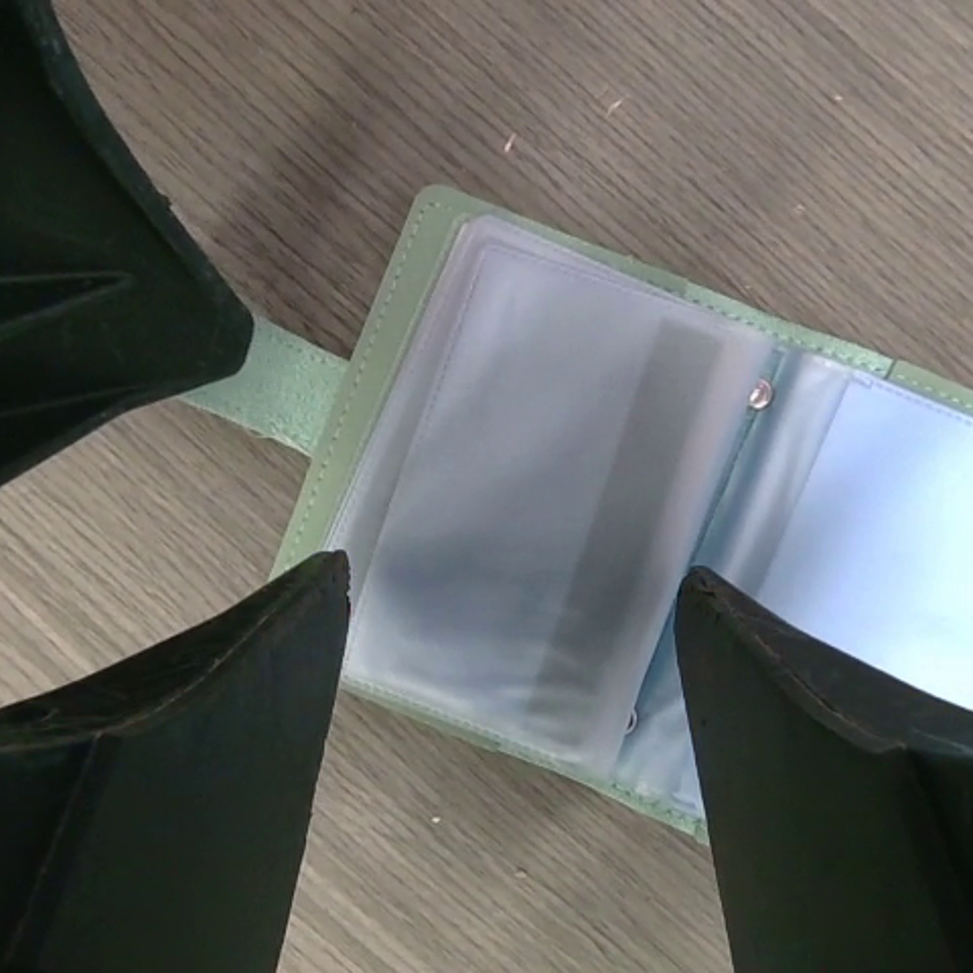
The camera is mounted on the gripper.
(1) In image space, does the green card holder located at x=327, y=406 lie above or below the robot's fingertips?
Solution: above
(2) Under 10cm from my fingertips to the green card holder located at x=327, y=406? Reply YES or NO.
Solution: YES
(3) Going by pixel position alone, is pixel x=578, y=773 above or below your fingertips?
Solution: below
